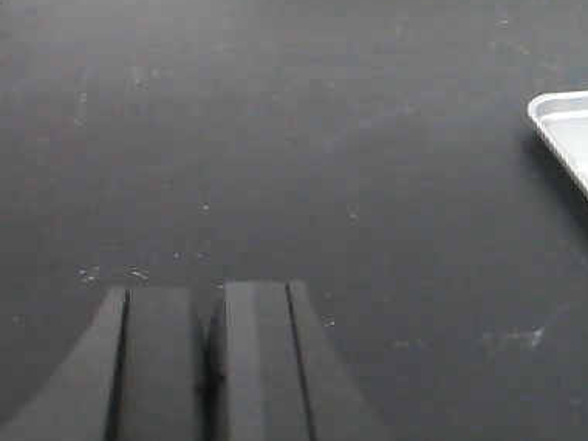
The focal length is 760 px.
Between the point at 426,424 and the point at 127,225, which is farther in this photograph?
the point at 127,225

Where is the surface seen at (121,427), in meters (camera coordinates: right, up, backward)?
(-0.019, -0.023, -0.086)

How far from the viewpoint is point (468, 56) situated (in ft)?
1.437

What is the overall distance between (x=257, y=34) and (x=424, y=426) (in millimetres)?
271

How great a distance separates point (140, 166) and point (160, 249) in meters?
0.059

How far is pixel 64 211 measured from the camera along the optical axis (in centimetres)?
33.3

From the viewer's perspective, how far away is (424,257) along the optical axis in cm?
31.8

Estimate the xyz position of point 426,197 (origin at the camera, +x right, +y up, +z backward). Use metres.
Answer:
(0.058, 0.011, -0.346)

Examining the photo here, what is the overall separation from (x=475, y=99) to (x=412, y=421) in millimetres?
199

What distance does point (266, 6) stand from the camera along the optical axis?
0.486 metres

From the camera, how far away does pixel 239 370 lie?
9.3 cm

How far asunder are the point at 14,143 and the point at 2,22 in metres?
0.140

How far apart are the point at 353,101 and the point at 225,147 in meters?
0.078

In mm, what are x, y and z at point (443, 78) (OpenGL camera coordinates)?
(80, 77, -420)

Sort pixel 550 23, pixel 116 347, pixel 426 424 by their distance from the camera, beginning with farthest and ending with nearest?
pixel 550 23
pixel 426 424
pixel 116 347

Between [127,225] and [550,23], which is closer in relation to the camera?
[127,225]

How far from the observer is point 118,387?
0.090 m

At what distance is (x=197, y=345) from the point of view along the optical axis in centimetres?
9.9

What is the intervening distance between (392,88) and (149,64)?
0.138m

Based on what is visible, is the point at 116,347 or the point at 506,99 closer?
the point at 116,347

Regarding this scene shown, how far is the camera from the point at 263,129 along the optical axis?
0.382m

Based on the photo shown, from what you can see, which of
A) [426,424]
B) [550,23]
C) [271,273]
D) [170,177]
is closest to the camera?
[426,424]

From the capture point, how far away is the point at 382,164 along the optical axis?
363 mm
